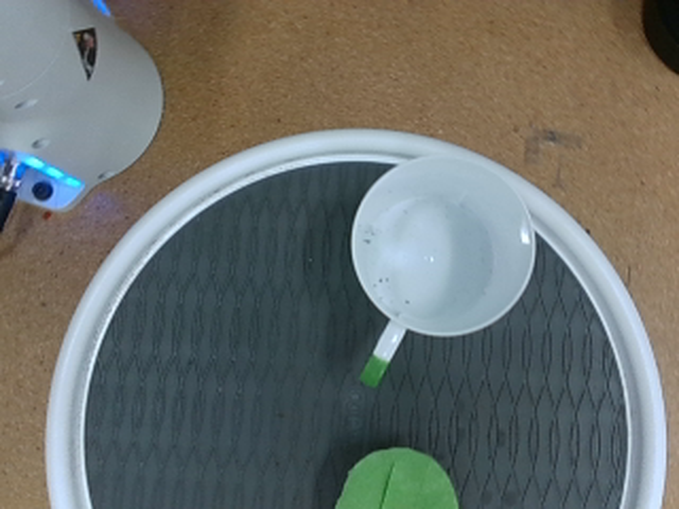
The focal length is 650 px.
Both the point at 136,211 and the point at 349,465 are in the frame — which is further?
the point at 136,211

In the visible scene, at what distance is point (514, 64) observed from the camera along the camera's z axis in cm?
53.9

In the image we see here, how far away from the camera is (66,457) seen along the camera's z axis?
32.0 centimetres

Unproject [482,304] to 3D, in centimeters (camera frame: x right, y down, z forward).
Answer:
(6.1, 2.3, 29.7)

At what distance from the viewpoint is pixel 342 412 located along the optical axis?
32.9 cm

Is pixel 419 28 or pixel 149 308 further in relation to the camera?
pixel 419 28

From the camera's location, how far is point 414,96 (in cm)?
53.7

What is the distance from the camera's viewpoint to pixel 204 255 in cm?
34.1

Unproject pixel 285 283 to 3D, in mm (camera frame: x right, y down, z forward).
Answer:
(-34, 15, 339)

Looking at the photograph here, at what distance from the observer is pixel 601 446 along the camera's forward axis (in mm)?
323

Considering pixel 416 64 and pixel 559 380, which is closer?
pixel 559 380

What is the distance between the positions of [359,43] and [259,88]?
0.091 metres

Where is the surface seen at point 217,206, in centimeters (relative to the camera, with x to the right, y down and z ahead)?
(-7.0, -2.5, 34.3)

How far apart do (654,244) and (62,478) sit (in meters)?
0.442

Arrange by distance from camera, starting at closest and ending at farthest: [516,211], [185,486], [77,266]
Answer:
1. [516,211]
2. [185,486]
3. [77,266]

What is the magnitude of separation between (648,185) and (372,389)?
1.049 feet

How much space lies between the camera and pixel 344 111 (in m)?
0.537

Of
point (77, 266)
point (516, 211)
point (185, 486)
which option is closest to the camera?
point (516, 211)

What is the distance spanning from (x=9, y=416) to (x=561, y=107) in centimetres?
50.0

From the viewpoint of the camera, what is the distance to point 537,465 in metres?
0.323

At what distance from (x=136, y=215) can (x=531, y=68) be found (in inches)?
13.54

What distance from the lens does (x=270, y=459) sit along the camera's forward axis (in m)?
0.326

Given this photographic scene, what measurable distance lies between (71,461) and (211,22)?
1.233ft
